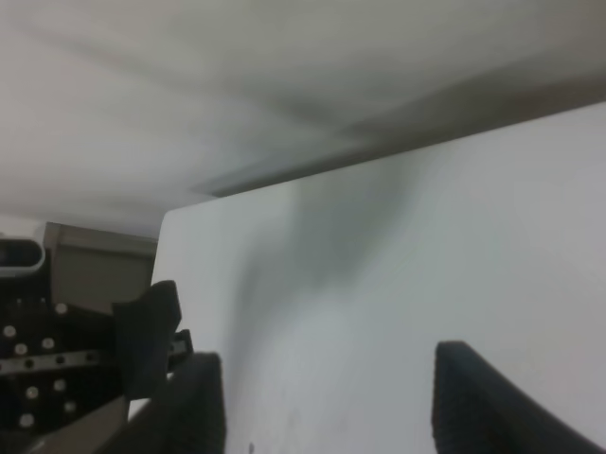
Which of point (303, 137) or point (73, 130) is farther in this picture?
point (73, 130)

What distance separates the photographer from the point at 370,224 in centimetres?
35.8

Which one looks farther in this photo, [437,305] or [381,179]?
[381,179]

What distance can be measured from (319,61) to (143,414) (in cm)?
24.3

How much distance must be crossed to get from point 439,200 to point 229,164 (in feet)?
0.749

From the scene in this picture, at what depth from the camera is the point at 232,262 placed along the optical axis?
0.544 meters

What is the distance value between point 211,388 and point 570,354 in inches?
6.64

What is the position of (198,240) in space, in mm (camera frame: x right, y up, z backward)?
(-117, -11, -651)

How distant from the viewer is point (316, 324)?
0.395 m

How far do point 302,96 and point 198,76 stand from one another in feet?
0.204

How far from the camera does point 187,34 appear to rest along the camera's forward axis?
290mm

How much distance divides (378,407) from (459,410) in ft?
0.745

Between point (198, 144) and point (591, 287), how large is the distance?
0.309 m

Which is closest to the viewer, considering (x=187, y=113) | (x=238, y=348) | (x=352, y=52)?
(x=352, y=52)

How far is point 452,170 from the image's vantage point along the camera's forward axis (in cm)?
30.3

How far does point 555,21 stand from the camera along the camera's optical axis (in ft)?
0.801

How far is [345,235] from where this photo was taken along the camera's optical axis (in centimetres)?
38.1

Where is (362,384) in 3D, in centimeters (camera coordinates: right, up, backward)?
(3.6, -9.0, -33.5)

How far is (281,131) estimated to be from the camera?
1.321ft

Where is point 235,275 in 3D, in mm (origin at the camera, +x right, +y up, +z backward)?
(-62, -42, -534)

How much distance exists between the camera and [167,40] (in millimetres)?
298

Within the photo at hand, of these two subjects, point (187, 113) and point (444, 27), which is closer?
point (444, 27)

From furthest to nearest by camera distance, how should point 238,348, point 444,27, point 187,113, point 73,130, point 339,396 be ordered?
point 238,348, point 73,130, point 187,113, point 339,396, point 444,27
